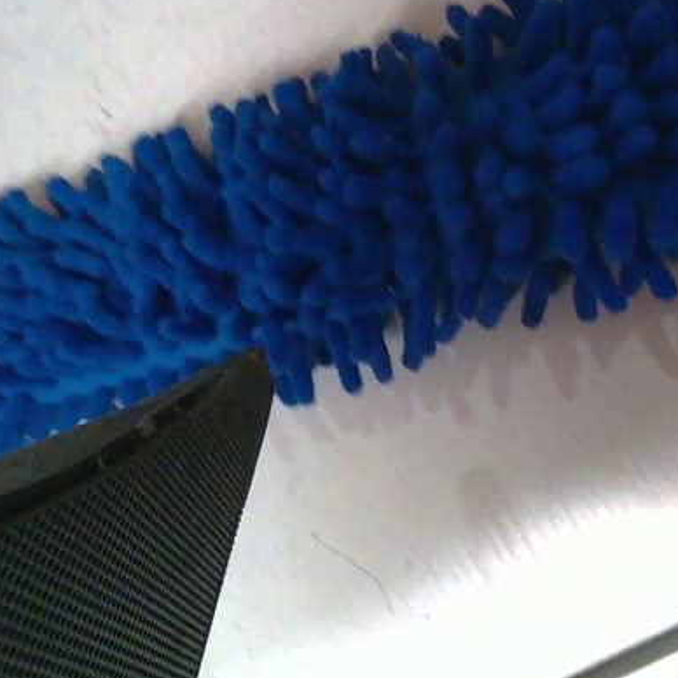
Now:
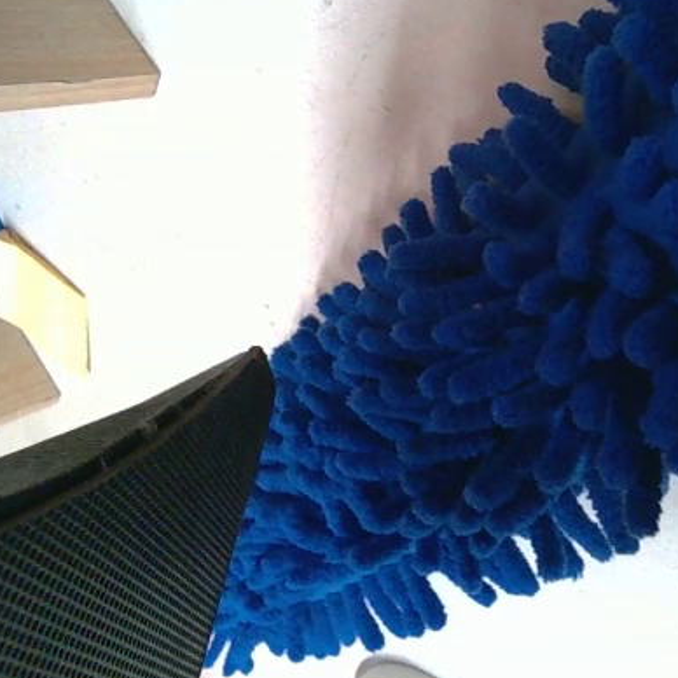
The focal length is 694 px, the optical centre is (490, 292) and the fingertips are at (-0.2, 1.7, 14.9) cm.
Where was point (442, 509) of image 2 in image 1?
[296, 290]
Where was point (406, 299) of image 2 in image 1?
[332, 115]
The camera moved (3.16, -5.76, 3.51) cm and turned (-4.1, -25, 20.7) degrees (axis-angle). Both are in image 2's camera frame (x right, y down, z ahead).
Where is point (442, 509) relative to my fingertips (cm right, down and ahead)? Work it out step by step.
Same point in image 1: (296, 290)
Lens distortion: small
With the camera's turn undone = (296, 290) rotated by (4.1, 25, -20.7) degrees = (601, 254)
Disparity in y = 254 - 509 = -255 px
Pixels from centre = 254 - 292 = -38 px
Depth = (focal length * move down - pixels from centre * move ahead) / disparity = (694 * (-5.76) - (-38) * 3.51) / (-255) = (-3997.44 - (-133.38)) / (-255) = -3864.06 / (-255) = 15.2 cm
Right of the camera = (x - centre x) * depth / focal length = (442 - 490) * 15.2 / 694 = -1.1 cm
Down from the camera = (y - centre y) * depth / focal length = (509 - 292) * 15.2 / 694 = 4.8 cm
Offset = (right, down, depth) - fingertips = (-1.1, 4.8, 15.2) - (-0.2, 1.7, 14.9) = (-0.9, 3.1, 0.3) cm
Is that point where the fingertips would close? no
